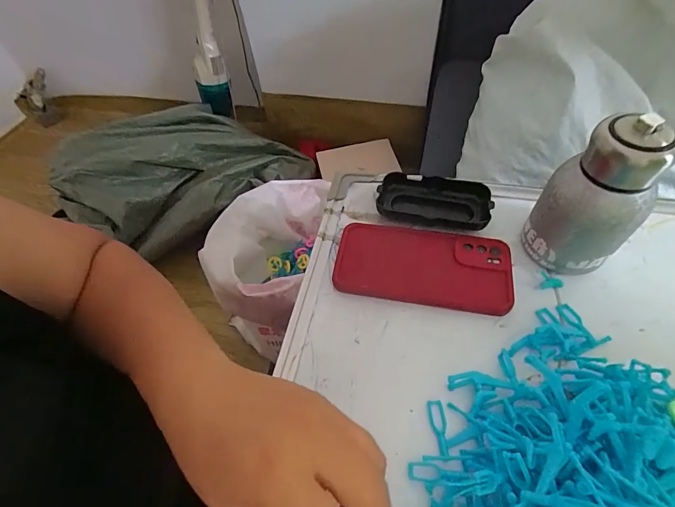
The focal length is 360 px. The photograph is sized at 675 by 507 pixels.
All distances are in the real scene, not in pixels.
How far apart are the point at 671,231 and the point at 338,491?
1.287 feet

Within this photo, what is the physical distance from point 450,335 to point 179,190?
907 mm

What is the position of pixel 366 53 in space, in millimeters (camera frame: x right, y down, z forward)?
(70, -479, 866)

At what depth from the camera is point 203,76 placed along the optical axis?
1.173 m

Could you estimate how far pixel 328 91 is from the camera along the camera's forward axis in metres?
1.030

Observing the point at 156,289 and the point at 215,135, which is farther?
the point at 215,135

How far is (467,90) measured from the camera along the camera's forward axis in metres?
0.970

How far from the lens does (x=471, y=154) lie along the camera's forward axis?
0.597 meters

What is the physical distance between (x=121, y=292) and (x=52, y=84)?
5.476 feet

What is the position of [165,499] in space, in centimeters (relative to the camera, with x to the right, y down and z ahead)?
(-20.2, 29.0, 42.5)

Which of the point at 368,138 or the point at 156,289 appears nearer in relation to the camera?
the point at 156,289

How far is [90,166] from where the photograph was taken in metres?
0.958

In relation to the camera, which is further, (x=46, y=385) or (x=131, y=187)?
(x=131, y=187)

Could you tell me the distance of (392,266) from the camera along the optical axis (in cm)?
34.4

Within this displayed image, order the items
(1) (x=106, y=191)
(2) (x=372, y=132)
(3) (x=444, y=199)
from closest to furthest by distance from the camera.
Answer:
(3) (x=444, y=199) → (1) (x=106, y=191) → (2) (x=372, y=132)

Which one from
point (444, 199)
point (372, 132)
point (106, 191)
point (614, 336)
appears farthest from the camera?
point (372, 132)

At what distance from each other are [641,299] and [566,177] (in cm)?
13.3

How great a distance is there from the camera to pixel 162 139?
40.49 inches

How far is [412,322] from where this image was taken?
32.0 centimetres

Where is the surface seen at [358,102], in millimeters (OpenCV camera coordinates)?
(62, -440, 1050)

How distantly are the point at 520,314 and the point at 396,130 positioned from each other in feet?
2.926

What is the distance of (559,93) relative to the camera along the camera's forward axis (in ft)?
1.672

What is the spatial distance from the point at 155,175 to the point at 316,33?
1.892ft
